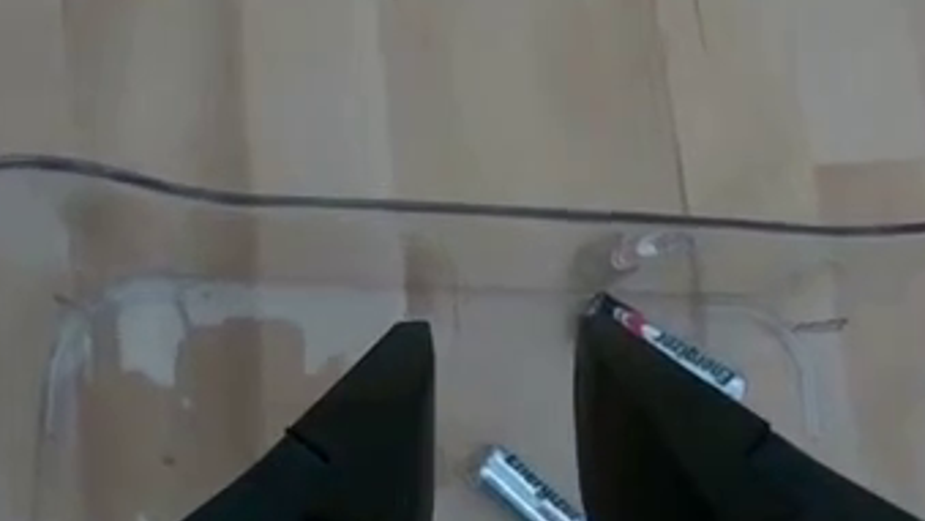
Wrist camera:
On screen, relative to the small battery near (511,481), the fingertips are higher.
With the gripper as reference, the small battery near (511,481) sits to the right.
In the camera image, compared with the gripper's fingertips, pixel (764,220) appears higher.
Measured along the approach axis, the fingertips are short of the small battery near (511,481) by 10 centimeters.
